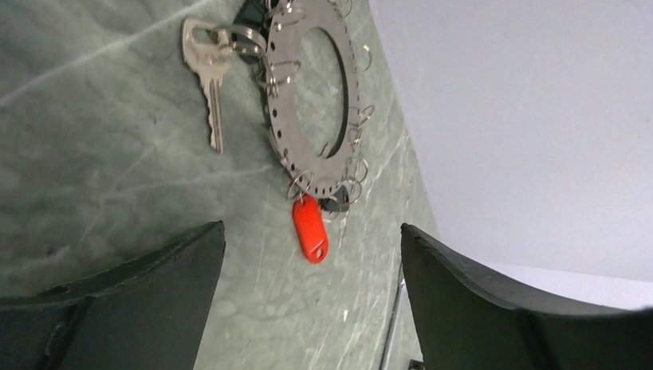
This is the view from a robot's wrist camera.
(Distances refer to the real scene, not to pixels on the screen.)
Any idea how far the spot at pixel x=153, y=265 is from the spot at pixel x=414, y=171? No need to be exact. Tell me briefly.
Roughly 50 centimeters.
Estimate the camera's range to the spot at pixel x=525, y=116. No need to be exact. Tell me briefly.
That's 42 centimeters.
What's the z-distance of the spot at pixel x=414, y=171 from the camera? No need to be exact. Tell me briefly.
55 centimeters.
Find the distance between the spot at pixel x=153, y=265 and the camera. No need to be exact. Tell me briefly.
It's about 9 centimeters away.
At what distance from the camera does the spot at pixel x=40, y=226 appear? No need to be exact. Tell me briefly.
It's 9 centimeters away.
Is the spot at pixel x=340, y=37 nearer than 10 centimeters to the camera or not?
No.
distance from camera to the spot at pixel x=501, y=226? No need to be exact. Tell me briefly.
Estimated at 77 centimeters.
What depth does the camera see the spot at pixel x=169, y=53 at? No need to be exact. Tell me briefly.
13 centimeters, roughly.
